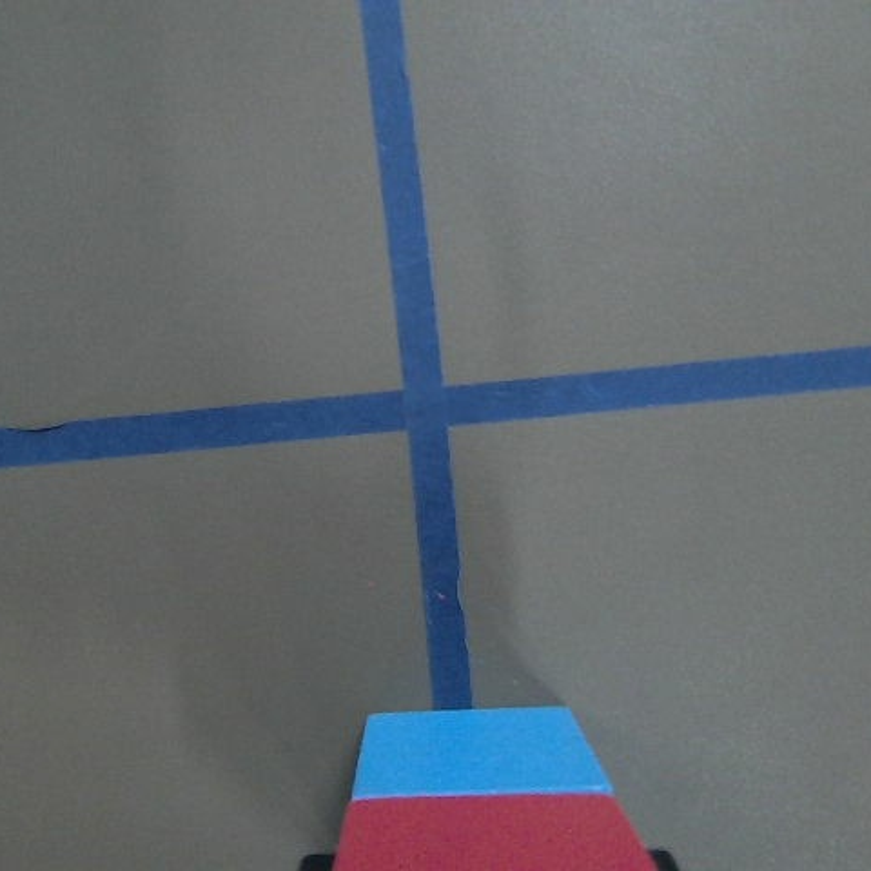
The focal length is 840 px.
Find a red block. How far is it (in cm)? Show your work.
Pixel: (452, 833)
Edge pixels: (343, 831), (634, 831)
Apparent size = 634 − 343 = 291 px
Real size ≈ 4.9 cm
Distance from the camera = focal length × real size / apparent size = 840 × 4.9 / 291 = 14.1 cm
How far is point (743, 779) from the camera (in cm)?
21.1
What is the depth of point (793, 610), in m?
0.211
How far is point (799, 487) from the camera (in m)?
0.211
